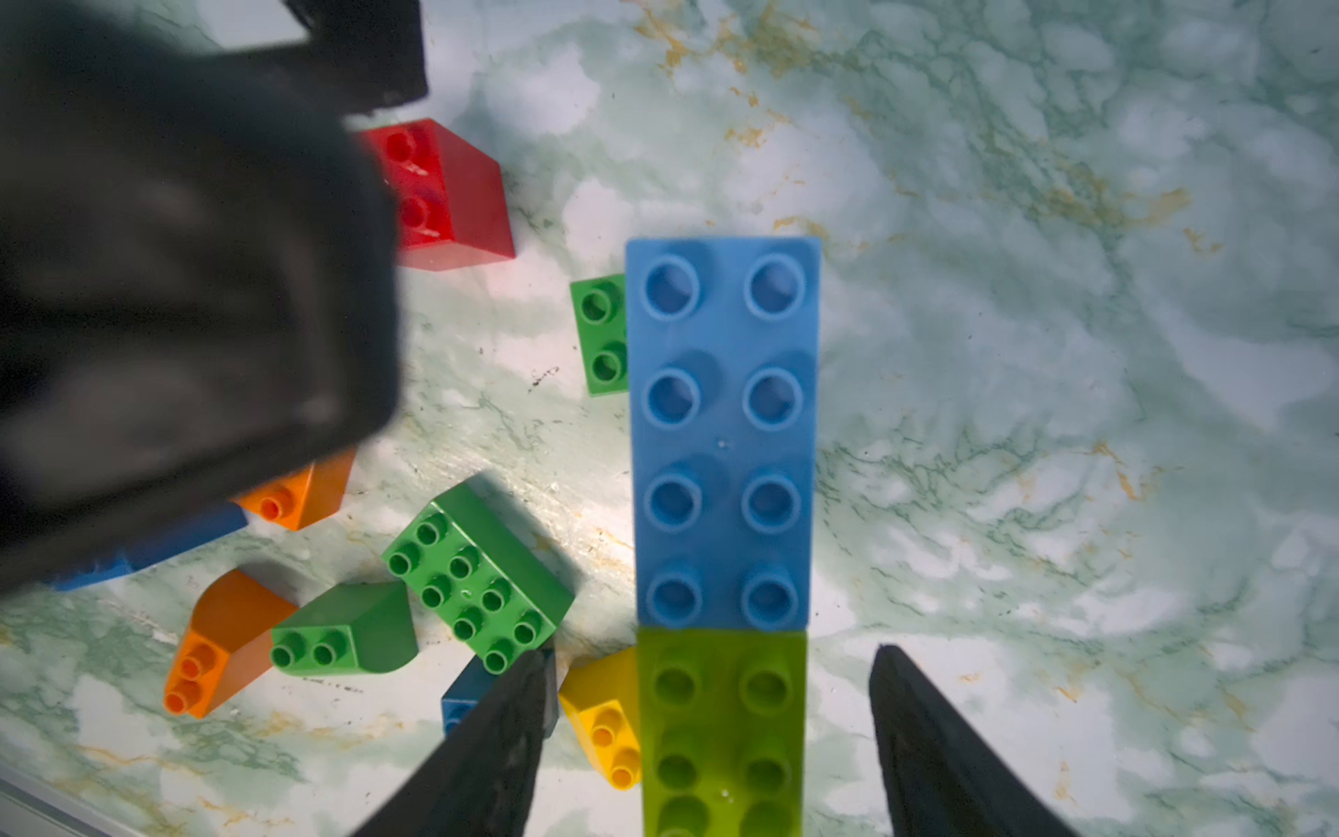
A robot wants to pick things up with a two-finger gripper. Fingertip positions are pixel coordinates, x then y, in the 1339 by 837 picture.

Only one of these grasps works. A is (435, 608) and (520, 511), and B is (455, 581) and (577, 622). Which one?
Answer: A

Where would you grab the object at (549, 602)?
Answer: [[401, 515], [541, 628]]

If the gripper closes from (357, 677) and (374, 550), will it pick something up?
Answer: Yes

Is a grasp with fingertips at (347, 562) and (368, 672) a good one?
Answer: Yes

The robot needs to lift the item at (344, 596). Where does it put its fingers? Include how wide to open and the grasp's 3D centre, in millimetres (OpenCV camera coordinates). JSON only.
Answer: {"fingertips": [[310, 566], [415, 691]], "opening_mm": 64, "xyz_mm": [-136, 84, 191]}

